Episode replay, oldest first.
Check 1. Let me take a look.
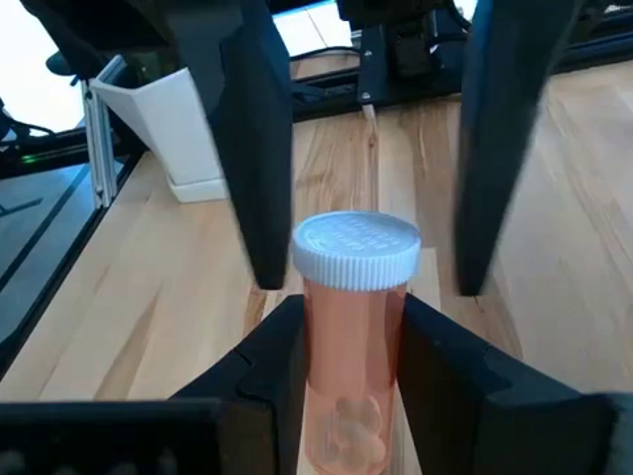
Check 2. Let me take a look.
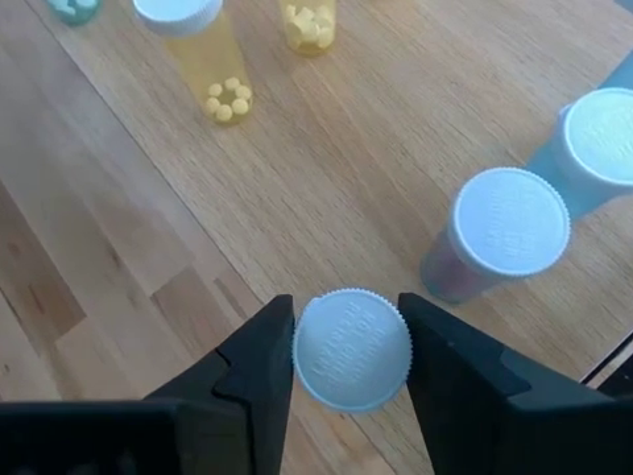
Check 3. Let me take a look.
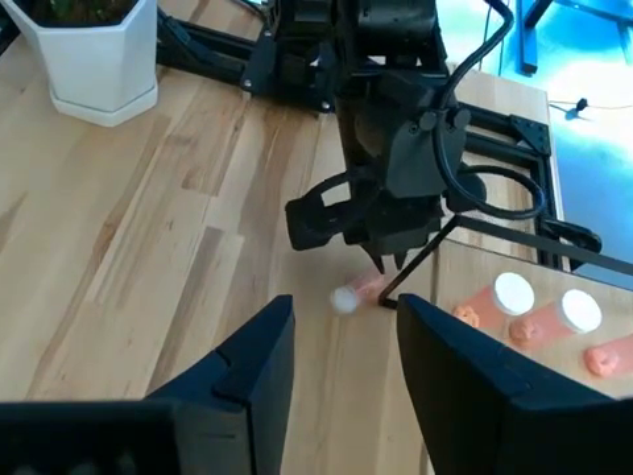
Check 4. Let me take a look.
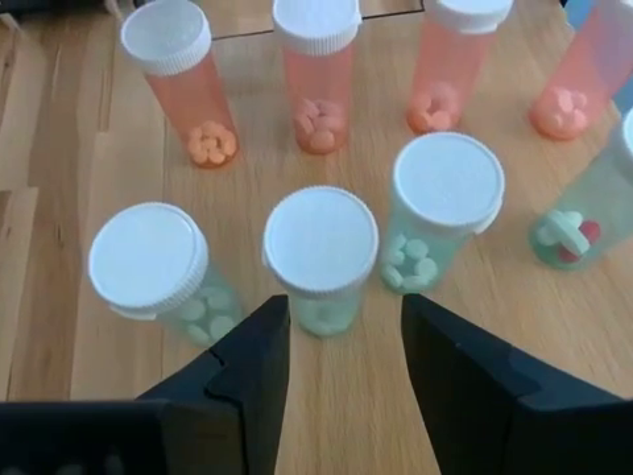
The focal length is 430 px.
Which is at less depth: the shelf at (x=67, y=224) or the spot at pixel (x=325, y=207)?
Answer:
spot at pixel (x=325, y=207)
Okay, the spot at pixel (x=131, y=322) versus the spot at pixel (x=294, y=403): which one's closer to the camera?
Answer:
spot at pixel (x=294, y=403)
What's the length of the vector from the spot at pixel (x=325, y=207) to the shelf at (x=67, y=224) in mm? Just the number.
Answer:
312
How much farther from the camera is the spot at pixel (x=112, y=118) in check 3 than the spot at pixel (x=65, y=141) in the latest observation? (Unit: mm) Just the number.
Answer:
129
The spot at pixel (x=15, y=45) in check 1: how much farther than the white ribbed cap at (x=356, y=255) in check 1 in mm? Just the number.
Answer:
2236
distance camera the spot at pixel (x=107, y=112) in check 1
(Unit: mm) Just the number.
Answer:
513
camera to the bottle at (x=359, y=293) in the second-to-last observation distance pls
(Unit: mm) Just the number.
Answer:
478
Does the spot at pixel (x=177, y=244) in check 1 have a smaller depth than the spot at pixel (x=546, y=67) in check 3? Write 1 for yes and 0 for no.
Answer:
1
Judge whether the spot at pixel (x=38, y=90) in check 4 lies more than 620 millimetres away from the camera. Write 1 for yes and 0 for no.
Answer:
0
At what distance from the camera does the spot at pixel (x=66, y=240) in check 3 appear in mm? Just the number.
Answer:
436
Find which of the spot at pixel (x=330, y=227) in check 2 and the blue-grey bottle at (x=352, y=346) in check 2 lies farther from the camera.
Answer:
spot at pixel (x=330, y=227) in check 2
